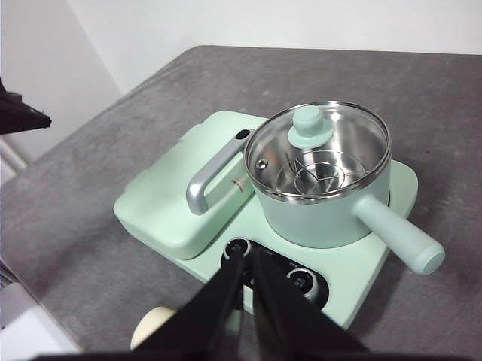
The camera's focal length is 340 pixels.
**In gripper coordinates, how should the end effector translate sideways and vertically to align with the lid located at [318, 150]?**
Right: 7.5 cm, down: 3.0 cm.

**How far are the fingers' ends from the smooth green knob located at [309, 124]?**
23.3 cm.

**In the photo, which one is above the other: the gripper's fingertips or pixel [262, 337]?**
The gripper's fingertips.

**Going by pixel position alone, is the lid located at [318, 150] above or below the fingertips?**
Above.

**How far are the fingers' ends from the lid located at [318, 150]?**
25.6 cm.

